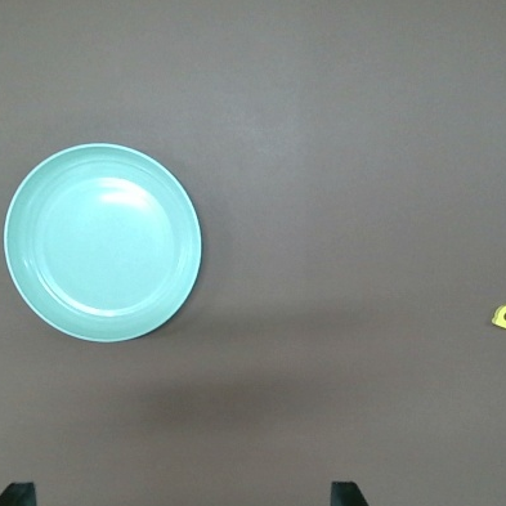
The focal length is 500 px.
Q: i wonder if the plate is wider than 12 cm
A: Yes
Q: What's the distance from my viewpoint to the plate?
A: Approx. 51.5 cm
